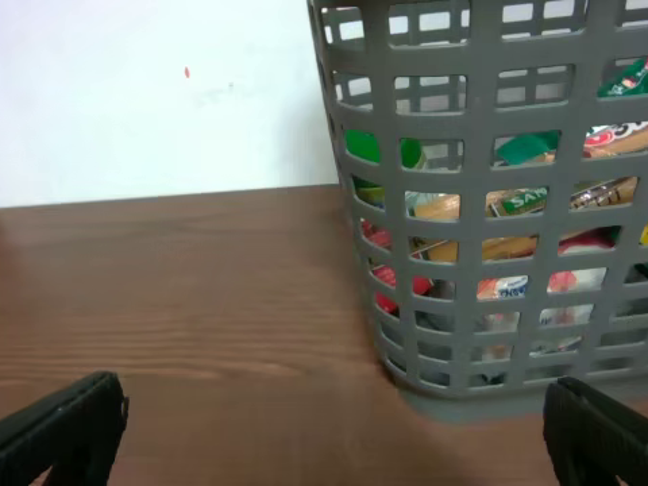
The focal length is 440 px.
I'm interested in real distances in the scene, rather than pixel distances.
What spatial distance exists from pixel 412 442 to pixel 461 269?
13.8cm

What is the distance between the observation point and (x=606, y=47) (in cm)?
13.7

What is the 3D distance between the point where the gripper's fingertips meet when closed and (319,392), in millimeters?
231

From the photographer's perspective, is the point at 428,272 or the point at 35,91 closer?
the point at 428,272

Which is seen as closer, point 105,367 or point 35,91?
point 105,367

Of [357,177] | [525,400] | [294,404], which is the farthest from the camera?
[294,404]

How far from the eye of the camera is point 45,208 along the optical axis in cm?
66.3

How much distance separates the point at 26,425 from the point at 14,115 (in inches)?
27.98

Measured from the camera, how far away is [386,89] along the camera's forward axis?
15.3cm

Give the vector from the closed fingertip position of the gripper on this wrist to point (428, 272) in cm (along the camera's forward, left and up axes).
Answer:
(10.5, -4.7, 2.1)

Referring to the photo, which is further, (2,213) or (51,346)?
(2,213)

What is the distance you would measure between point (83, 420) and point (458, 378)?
0.684 feet

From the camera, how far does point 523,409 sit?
0.908 feet

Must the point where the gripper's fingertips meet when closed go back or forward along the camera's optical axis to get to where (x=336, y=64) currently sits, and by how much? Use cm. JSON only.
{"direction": "forward", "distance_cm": 6.7}

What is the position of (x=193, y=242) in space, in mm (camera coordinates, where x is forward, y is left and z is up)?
(527, 155, 1)

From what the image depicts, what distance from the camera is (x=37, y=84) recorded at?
0.60 meters

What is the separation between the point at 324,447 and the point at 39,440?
9.12 inches

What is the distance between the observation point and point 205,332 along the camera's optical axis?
15.05 inches

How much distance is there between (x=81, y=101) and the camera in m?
0.61

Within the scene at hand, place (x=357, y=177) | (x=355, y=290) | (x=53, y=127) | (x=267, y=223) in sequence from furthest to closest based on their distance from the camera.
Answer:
1. (x=53, y=127)
2. (x=267, y=223)
3. (x=355, y=290)
4. (x=357, y=177)

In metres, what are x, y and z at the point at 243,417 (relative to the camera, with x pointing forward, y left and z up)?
(0.302, 0.055, -0.120)

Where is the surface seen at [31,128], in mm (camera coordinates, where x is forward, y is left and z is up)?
(633, 419, 164)

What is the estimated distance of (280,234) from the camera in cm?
52.2

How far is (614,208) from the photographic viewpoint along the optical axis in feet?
0.57

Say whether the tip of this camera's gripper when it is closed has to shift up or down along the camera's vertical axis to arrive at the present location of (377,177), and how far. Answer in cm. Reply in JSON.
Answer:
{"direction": "up", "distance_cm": 6.1}

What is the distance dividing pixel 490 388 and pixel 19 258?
546 millimetres

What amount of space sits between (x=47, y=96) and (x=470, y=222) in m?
0.65
